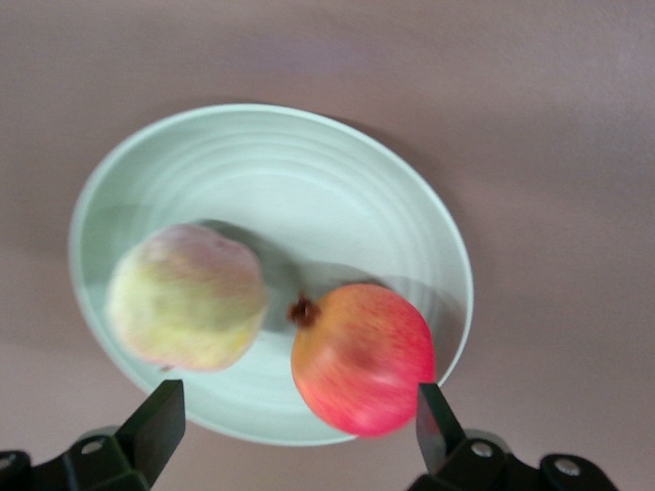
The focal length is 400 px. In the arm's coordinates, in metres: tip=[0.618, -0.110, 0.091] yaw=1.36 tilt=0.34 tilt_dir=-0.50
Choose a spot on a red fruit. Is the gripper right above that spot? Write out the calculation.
Red fruit: at (362, 355)
Going straight down, the gripper lands at: (315, 330)
Offset right in the picture ~ 0.023 m
Offset up in the picture ~ -0.003 m
Picture right, in the arm's axes = (cos(yaw), sin(yaw)) = (cos(1.36), sin(1.36)) = (0.209, 0.978)
Picture up, in the arm's axes = (-sin(yaw), cos(yaw)) = (-0.978, 0.209)
Move = offset right * picture right + offset up * picture up = 0.023 * (0.209, 0.978) + (-0.003) * (-0.978, 0.209) = (0.008, 0.022) m
Goal = tip + move = (0.618, -0.110) + (0.008, 0.022) = (0.626, -0.088) m
Length of the move = sqrt(0.008**2 + 0.022**2) = 0.023 m
Lined up (within 0.02 m)? 0.023 >= 0.02, so no
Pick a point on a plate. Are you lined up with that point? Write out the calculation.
Plate: at (333, 212)
Going straight down, the gripper lands at: (315, 330)
Offset right in the picture ~ 0.005 m
Offset up in the picture ~ 0.047 m
Picture right, in the arm's axes = (cos(yaw), sin(yaw)) = (cos(1.36), sin(1.36)) = (0.209, 0.978)
Picture up, in the arm's axes = (-sin(yaw), cos(yaw)) = (-0.978, 0.209)
Move = offset right * picture right + offset up * picture up = 0.005 * (0.209, 0.978) + 0.047 * (-0.978, 0.209) = (-0.045, 0.015) m
Goal = tip + move = (0.618, -0.110) + (-0.045, 0.015) = (0.573, -0.095) m
Length of the move = sqrt((-0.045)**2 + 0.015**2) = 0.047 m
Lined up (within 0.02 m)? 0.047 >= 0.02, so no
